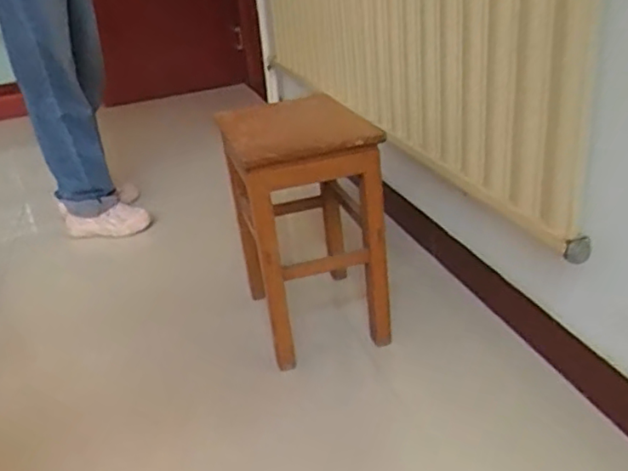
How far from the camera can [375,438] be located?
1.436 metres

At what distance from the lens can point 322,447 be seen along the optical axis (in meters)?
1.480

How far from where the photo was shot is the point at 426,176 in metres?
1.348

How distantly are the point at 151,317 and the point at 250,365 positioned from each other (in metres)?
0.399

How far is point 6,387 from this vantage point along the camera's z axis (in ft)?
5.921

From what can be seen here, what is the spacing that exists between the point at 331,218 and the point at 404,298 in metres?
0.251

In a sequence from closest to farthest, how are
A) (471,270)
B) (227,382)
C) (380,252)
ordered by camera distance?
1. (380,252)
2. (471,270)
3. (227,382)

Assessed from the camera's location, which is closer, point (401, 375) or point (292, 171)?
point (292, 171)

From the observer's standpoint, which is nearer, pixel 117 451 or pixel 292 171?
pixel 292 171

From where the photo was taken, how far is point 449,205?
140.0 centimetres

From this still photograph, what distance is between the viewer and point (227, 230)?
1.853 metres

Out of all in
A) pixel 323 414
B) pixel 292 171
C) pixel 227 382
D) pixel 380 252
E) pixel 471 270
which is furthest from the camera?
pixel 227 382

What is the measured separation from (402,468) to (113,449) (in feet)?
2.628

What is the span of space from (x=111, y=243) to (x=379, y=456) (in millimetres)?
1183

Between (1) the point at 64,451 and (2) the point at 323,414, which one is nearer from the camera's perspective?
(2) the point at 323,414

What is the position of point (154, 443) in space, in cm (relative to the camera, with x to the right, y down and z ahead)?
(-43.1, 56.2, 169.1)

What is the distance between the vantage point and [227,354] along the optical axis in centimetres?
164.1

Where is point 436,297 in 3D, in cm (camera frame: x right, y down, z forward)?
(26.4, 13.5, 135.7)

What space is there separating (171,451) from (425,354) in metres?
0.759

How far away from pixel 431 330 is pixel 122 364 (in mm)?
946

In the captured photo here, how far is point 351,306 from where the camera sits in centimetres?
138.6

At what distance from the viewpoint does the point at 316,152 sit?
1.023 meters

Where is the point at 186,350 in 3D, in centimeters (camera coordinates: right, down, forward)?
(-35.2, 31.9, 173.4)
